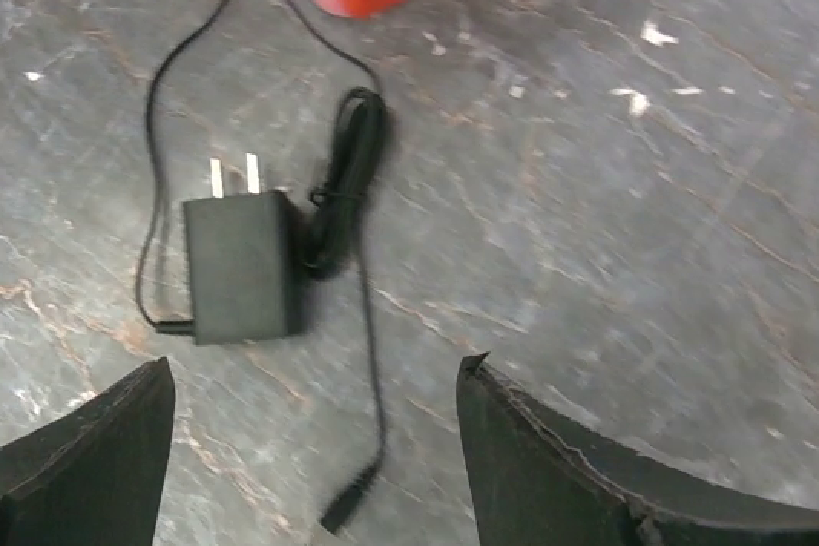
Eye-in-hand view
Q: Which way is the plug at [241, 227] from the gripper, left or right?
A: left
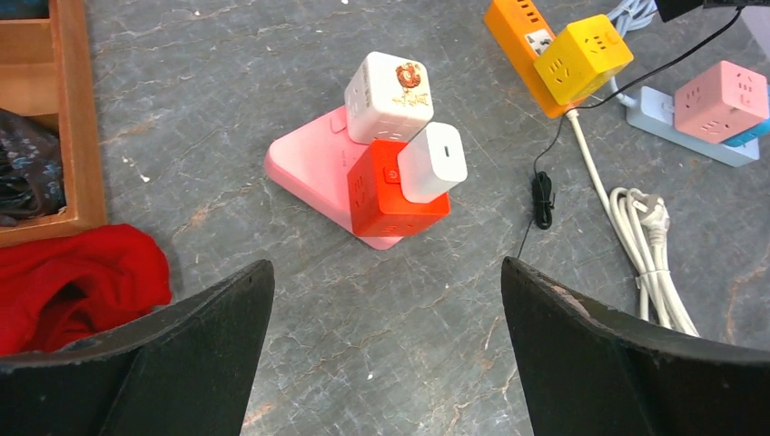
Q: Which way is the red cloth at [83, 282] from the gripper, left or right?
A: left
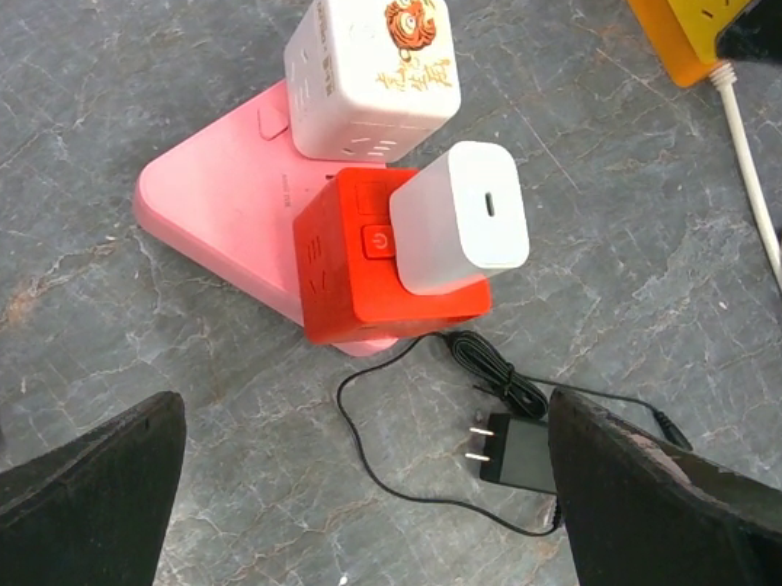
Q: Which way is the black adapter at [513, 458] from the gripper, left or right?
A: right
